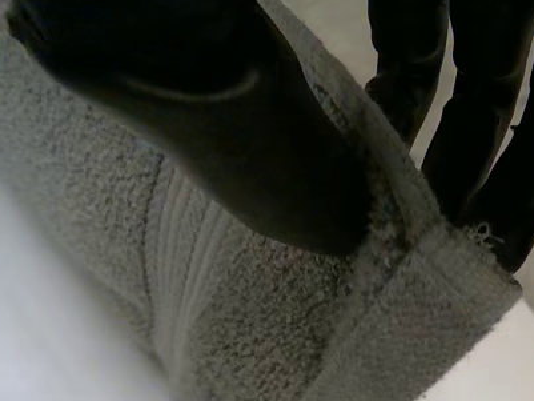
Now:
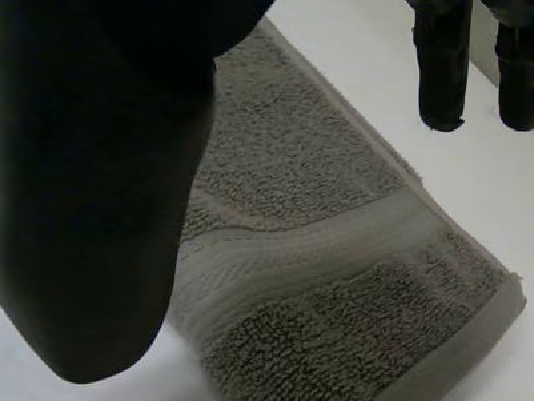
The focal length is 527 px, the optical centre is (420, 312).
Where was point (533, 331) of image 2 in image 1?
out of view
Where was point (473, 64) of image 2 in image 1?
hidden
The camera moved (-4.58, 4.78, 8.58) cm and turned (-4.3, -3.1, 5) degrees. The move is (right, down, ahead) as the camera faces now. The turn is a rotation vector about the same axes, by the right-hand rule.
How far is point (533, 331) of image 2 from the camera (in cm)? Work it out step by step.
In image 1: out of view, so can't triangulate
Depth by eye ≈ 32.9 cm
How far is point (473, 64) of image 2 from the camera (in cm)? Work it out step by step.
In image 1: hidden, so can't triangulate
Depth by eye ≈ 63.6 cm
